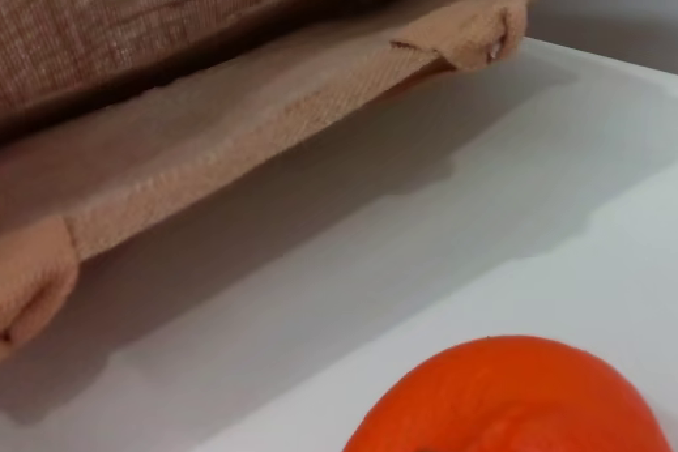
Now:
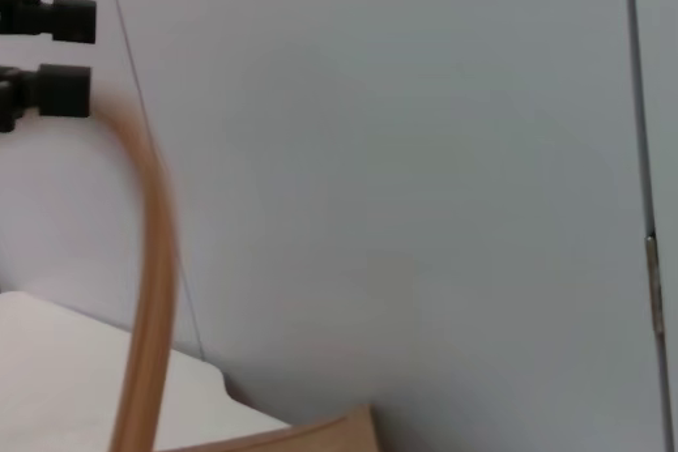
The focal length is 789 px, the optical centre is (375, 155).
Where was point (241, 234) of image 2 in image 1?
out of view
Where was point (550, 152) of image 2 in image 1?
out of view
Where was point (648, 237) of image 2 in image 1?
out of view
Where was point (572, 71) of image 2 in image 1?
out of view
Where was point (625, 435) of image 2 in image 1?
out of view
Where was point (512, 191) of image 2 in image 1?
out of view
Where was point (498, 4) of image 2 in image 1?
out of view
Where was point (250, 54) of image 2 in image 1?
out of view
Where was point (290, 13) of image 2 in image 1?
out of view
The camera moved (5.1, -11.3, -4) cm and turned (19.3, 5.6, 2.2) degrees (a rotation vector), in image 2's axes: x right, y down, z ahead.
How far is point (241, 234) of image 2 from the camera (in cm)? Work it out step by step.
Match in image 1: out of view, so can't triangulate
Depth by eye ≈ 60.4 cm
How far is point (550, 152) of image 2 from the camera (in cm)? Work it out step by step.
Match in image 1: out of view, so can't triangulate
Depth by eye ≈ 40.1 cm
